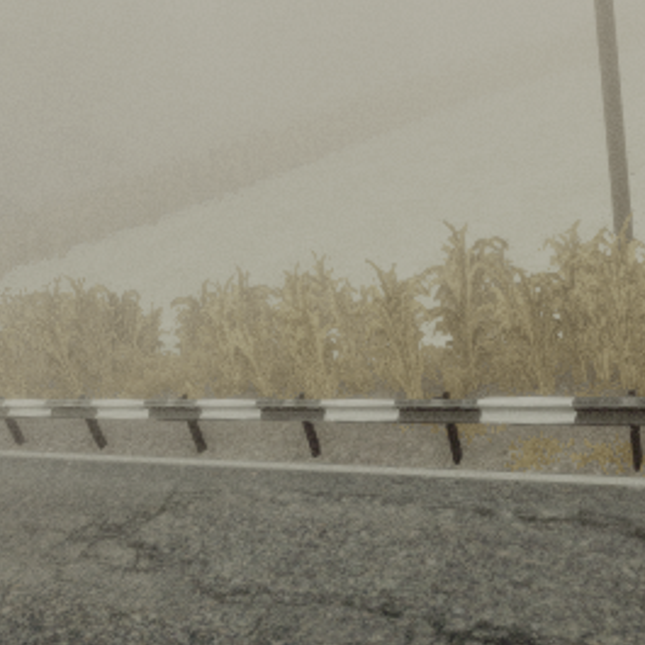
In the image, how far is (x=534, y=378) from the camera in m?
9.82

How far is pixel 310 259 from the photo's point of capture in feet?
77.0

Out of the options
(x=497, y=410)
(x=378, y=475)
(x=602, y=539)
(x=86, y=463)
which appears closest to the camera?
(x=602, y=539)

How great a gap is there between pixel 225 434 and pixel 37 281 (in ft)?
70.9

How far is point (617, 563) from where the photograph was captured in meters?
6.19

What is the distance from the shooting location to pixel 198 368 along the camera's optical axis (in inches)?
532

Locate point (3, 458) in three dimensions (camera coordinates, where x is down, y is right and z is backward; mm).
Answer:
(2222, -5018, -12369)

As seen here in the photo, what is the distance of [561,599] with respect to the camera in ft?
19.5

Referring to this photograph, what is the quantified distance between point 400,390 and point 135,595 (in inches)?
197

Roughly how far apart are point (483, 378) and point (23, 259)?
2618 centimetres

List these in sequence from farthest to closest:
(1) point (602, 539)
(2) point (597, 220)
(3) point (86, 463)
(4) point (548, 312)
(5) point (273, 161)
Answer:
(5) point (273, 161)
(2) point (597, 220)
(3) point (86, 463)
(4) point (548, 312)
(1) point (602, 539)

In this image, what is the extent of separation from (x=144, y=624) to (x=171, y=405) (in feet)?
12.3

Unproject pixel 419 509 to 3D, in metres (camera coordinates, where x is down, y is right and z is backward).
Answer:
(1.95, 1.01, -7.78)

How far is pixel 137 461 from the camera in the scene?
35.8 feet

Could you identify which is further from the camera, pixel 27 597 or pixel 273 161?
pixel 273 161

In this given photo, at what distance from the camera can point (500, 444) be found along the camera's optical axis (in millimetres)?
9004

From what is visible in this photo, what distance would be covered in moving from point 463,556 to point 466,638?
3.65 ft

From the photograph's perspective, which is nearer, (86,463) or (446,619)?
(446,619)

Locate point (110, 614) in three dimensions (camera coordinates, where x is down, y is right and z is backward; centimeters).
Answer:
(288, -207, -739)

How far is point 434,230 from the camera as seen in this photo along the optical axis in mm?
22701

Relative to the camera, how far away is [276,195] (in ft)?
114

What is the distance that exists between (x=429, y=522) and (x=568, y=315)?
358 centimetres

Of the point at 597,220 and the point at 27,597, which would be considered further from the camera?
the point at 597,220
